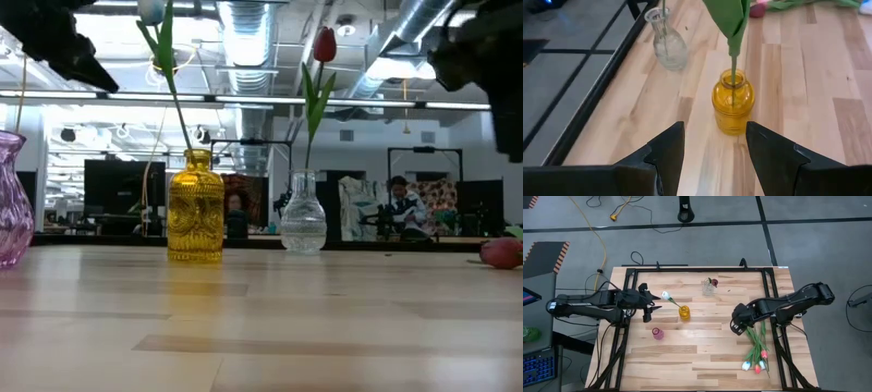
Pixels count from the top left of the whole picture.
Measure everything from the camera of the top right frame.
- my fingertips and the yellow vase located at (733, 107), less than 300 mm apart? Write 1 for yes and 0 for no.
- 1
